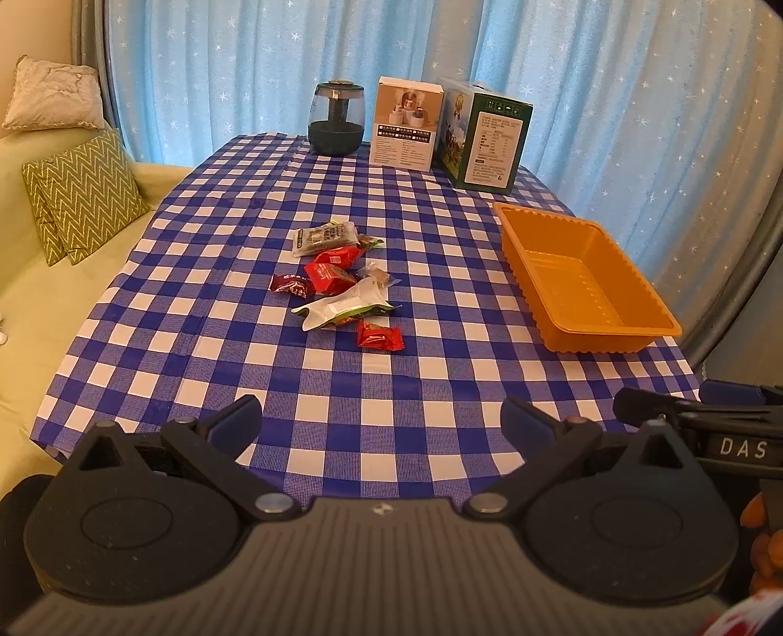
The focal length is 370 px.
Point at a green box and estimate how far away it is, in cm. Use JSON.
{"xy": [481, 140], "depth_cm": 63.8}
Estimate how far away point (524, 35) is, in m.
0.70
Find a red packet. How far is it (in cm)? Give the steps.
Position in the image: (379, 336)
Edge pixels: (356, 333), (404, 342)
Span in the image = √((404 - 356)² + (342 - 333)²) = 49 px
True span ≈ 4.9 cm
Distance from the camera = focal length × true span / span in the image = 370 × 4.9 / 49 = 37.0 cm
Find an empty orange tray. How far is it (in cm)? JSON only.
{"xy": [581, 274], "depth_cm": 53.7}
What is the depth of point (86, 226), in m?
0.90
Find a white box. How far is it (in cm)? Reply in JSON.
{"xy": [405, 124], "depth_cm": 69.3}
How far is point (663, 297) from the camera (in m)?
1.11
